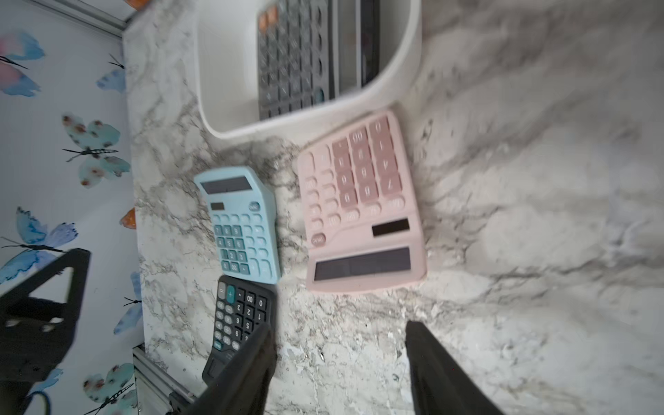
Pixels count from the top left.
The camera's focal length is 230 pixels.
Q: The black calculator at 245,301 is how far from the camera in centimetres?
A: The z-distance from the camera to the black calculator at 245,301 is 32.4 cm.
Q: hey which is nearer the gripper tips, the light blue calculator at 240,201 or the pink calculator at 365,241?
A: Out of the light blue calculator at 240,201 and the pink calculator at 365,241, the TCP is closer to the pink calculator.
Q: Does the black calculator at 245,301 lie left or right of the jaws?
A: With the gripper as reference, the black calculator at 245,301 sits to the left.
